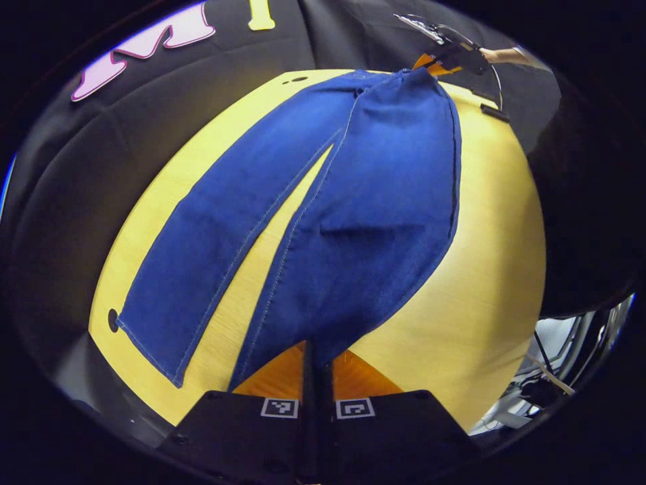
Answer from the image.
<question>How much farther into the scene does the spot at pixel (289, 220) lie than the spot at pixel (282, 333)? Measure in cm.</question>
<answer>roughly 3.8cm</answer>
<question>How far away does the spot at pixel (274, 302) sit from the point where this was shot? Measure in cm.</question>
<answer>roughly 16.6cm</answer>
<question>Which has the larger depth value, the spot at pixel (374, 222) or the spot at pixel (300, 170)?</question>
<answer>the spot at pixel (300, 170)</answer>
